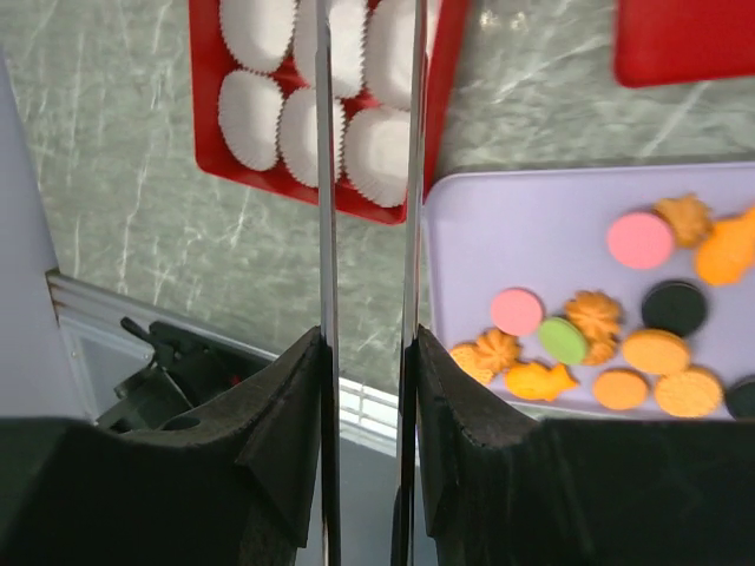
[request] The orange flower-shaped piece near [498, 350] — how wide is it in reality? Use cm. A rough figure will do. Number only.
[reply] 4
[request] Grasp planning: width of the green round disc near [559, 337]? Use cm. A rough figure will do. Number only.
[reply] 4
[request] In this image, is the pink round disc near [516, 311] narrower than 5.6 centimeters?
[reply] yes
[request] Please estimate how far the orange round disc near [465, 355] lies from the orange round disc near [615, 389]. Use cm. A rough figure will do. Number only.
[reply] 13
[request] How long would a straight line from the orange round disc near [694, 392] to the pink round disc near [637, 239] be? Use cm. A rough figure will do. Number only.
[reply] 14
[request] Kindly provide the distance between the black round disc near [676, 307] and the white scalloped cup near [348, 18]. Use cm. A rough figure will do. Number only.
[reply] 34
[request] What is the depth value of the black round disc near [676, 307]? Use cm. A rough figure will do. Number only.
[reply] 35
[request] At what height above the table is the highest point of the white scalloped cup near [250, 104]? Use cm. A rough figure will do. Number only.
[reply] 3
